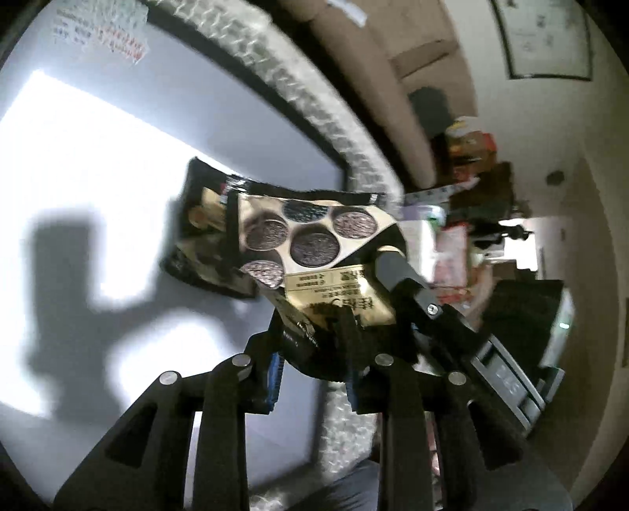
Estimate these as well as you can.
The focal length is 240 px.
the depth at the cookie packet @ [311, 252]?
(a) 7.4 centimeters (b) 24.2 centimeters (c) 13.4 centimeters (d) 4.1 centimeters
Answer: (c)
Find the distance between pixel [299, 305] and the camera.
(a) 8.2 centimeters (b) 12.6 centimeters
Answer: (b)
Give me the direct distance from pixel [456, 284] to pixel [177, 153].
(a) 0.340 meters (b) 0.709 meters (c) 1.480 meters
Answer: (b)
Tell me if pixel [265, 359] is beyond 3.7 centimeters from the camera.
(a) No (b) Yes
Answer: (b)
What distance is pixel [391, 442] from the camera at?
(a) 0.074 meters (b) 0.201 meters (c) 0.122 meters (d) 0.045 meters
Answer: (d)
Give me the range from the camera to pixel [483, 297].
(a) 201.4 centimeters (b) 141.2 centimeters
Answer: (b)
